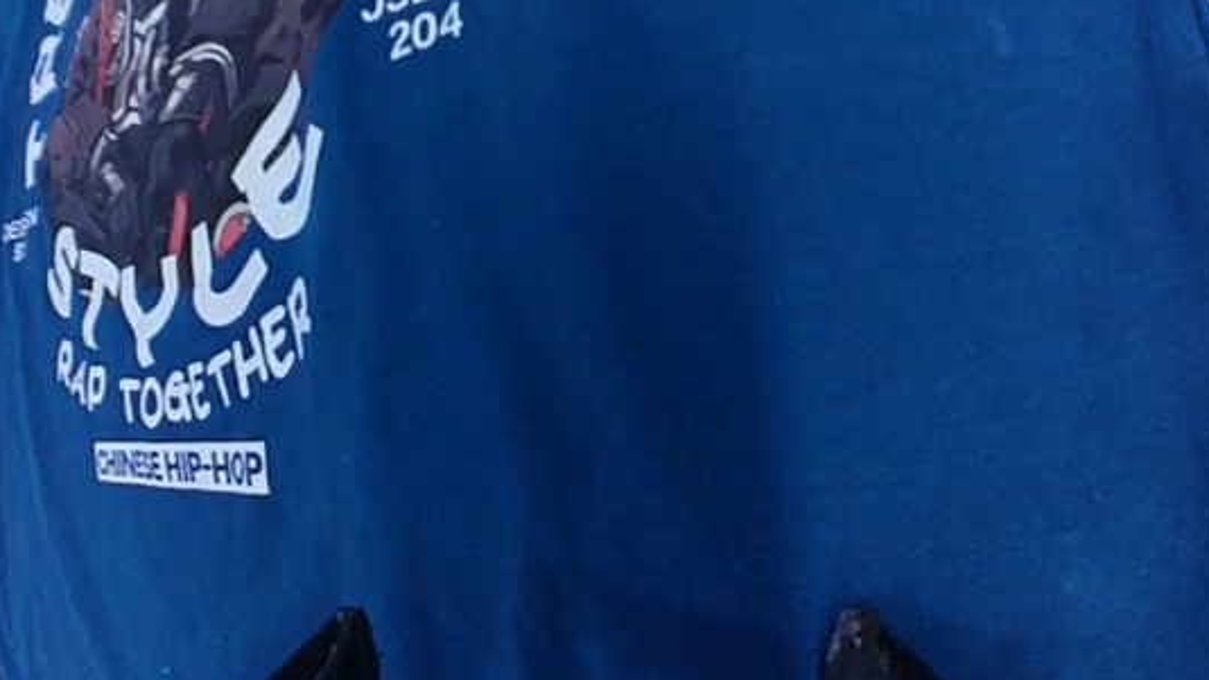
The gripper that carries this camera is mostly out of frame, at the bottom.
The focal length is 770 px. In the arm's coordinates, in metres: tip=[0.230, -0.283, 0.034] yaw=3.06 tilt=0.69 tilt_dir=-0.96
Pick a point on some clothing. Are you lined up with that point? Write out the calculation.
Clothing: pixel (595, 206)
Spot straight below the gripper: (658, 611)
Error right in the picture: about -0.011 m
Error up in the picture: about 0.062 m
Picture right, in the arm's axes = (cos(yaw), sin(yaw)) = (cos(3.06), sin(3.06)) = (-0.997, 0.082)
Picture up, in the arm's axes = (-sin(yaw), cos(yaw)) = (-0.082, -0.997)
Move = error right * picture right + error up * picture up = -0.011 * (-0.997, 0.082) + 0.062 * (-0.082, -0.997) = (0.006, -0.063) m
New position = tip + move = (0.230, -0.283) + (0.006, -0.063) = (0.236, -0.346) m
Distance to move = sqrt(0.006^2 + (-0.063)^2) = 0.063 m
Lined up (within 0.02 m)? 0.063 >= 0.02, so no
